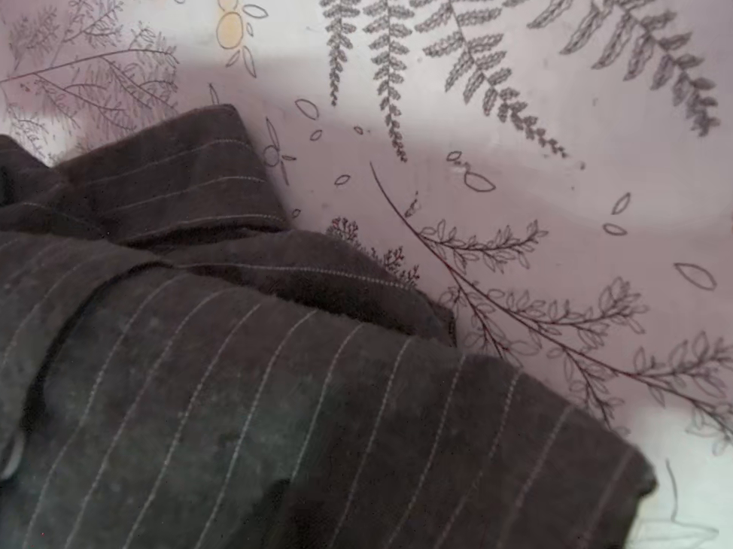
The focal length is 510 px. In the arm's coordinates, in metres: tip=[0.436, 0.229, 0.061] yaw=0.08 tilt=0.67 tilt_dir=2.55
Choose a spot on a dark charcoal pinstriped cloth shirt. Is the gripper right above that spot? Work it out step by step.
Dark charcoal pinstriped cloth shirt: pixel (201, 356)
Where the gripper would land: (416, 509)
Offset right in the picture ≈ -0.041 m
Offset up in the picture ≈ 0.024 m
Picture right, in the arm's axes = (cos(yaw), sin(yaw)) = (cos(0.08), sin(0.08)) = (0.997, 0.080)
Picture up, in the arm's axes = (-sin(yaw), cos(yaw)) = (-0.080, 0.997)
Move = offset right * picture right + offset up * picture up = -0.041 * (0.997, 0.080) + 0.024 * (-0.080, 0.997) = (-0.043, 0.021) m
Target = tip + move = (0.436, 0.229) + (-0.043, 0.021) = (0.393, 0.250) m
Distance to move = sqrt((-0.043)^2 + 0.021^2) = 0.048 m
Lined up (within 0.02 m)? 0.048 >= 0.02, so no
